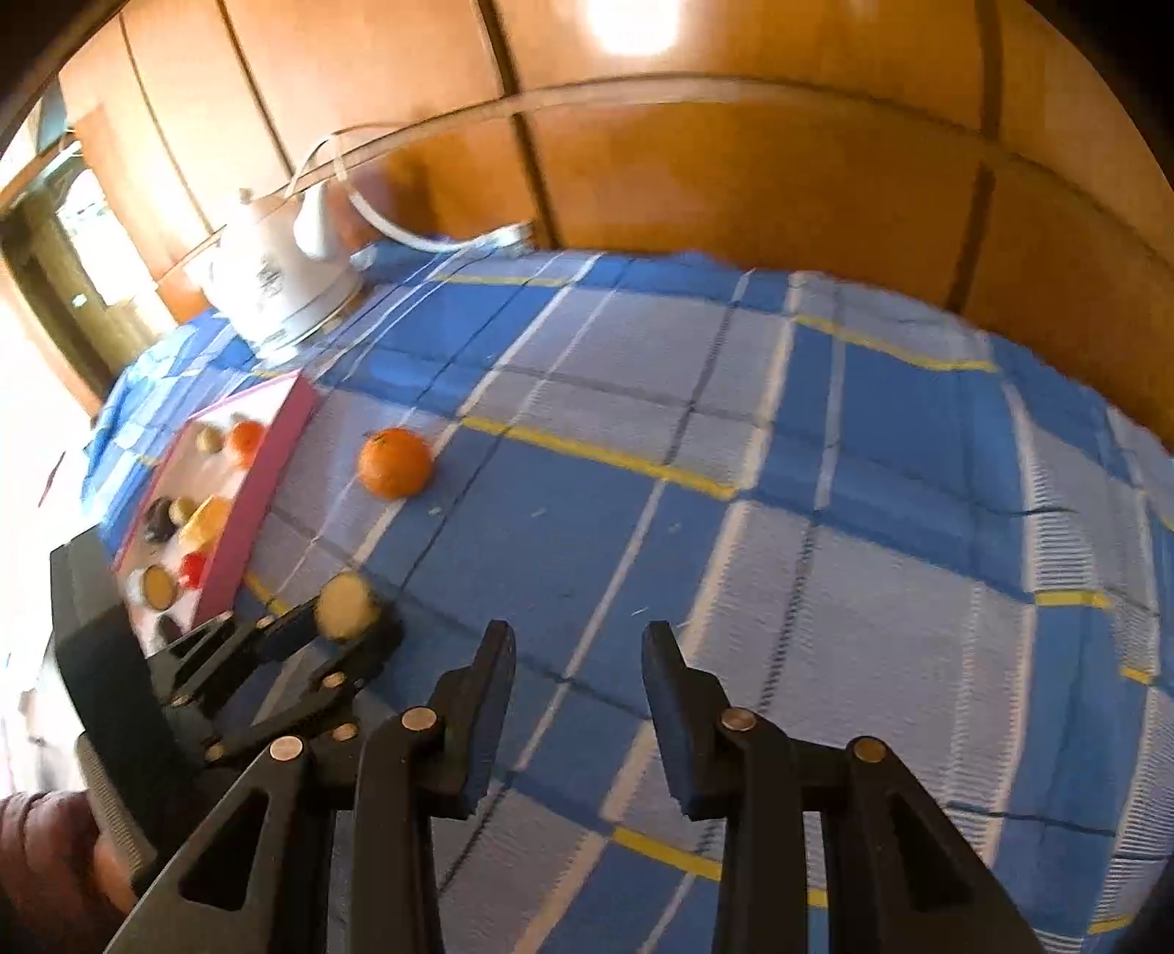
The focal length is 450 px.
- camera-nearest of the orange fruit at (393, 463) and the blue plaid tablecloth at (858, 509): the blue plaid tablecloth
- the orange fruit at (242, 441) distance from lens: 10 inches
